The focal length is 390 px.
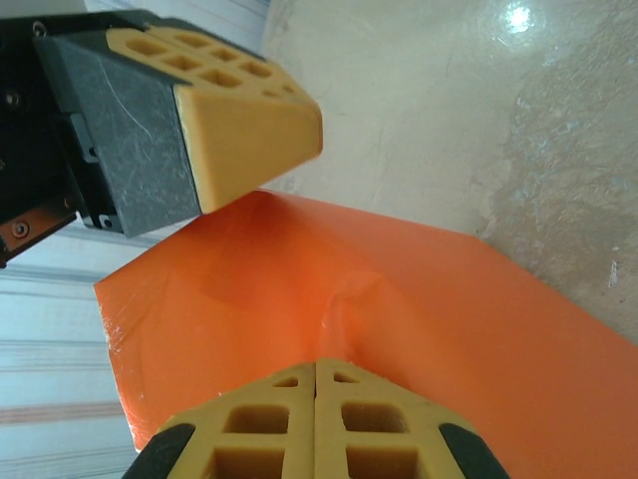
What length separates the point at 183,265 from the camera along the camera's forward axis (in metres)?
0.128

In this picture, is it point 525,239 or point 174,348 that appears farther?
point 525,239

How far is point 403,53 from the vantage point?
33.5cm

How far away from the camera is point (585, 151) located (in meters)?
0.201

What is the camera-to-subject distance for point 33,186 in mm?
118

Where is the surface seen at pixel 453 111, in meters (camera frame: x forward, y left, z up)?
(0.279, -0.097, 0.090)

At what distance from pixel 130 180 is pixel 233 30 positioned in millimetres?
627

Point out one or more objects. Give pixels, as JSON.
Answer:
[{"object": "paper", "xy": [448, 299]}]

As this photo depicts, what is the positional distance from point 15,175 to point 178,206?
47 millimetres

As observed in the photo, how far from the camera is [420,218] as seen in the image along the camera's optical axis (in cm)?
29.0

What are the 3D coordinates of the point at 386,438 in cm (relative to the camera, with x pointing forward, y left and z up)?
(6.0, -1.1, -3.1)

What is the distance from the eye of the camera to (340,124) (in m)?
0.400

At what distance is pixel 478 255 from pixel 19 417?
2.395 feet

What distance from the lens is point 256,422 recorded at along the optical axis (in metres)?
0.073

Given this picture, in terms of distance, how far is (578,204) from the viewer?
200 millimetres

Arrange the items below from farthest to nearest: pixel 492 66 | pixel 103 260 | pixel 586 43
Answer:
pixel 103 260 > pixel 492 66 > pixel 586 43

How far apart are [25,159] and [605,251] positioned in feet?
0.779

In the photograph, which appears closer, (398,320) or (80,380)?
(398,320)
